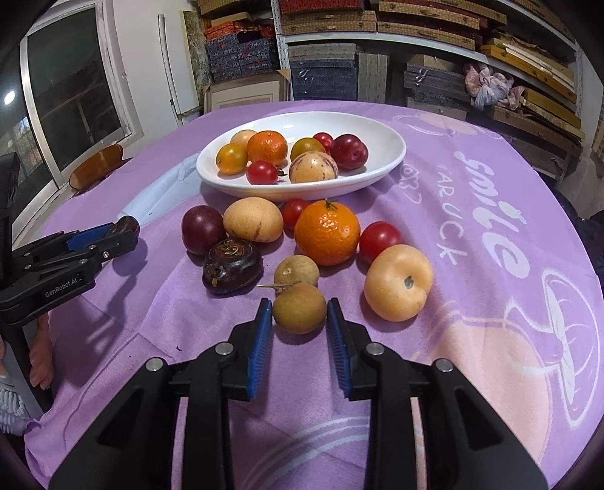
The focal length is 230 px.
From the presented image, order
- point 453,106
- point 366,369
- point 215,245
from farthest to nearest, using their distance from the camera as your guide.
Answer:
point 453,106 → point 215,245 → point 366,369

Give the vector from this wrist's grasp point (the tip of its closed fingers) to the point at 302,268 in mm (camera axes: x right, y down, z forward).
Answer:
(2, -24, 11)

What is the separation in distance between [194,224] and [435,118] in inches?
23.29

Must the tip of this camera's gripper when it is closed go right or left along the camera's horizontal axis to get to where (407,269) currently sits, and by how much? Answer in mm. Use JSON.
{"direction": "right", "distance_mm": 60}

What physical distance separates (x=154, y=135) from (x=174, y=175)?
50.94 inches

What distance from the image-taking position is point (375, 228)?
0.494 ft

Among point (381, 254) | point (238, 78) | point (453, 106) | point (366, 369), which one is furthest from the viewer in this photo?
point (238, 78)

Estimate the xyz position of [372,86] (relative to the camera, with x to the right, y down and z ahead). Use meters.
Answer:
(0.422, -0.914, 1.029)

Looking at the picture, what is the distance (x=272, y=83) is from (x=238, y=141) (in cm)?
119.1

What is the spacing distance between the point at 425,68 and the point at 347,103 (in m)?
0.82

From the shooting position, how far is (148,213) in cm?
25.3

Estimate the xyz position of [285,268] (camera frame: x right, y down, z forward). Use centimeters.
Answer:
(-0.8, 1.2, 14.2)

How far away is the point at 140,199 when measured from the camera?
25.4 centimetres

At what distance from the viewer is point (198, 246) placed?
0.553ft

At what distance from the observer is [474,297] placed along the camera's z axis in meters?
0.13

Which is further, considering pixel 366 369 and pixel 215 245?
pixel 215 245

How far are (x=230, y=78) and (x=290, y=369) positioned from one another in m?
1.80

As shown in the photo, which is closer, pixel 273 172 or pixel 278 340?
pixel 278 340

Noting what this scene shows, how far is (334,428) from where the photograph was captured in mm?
92

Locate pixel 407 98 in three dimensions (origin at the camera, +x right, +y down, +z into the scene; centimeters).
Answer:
(60.9, -84.0, 99.0)

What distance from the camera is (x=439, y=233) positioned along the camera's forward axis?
0.578 feet

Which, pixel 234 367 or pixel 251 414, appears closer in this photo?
pixel 234 367

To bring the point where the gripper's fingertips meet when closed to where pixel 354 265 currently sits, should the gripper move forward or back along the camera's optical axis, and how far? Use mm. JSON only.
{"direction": "forward", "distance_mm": 35}

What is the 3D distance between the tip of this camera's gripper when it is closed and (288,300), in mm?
17

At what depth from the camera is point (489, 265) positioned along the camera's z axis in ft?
0.47

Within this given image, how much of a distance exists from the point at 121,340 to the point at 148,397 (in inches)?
5.25

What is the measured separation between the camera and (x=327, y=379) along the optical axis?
11.3cm
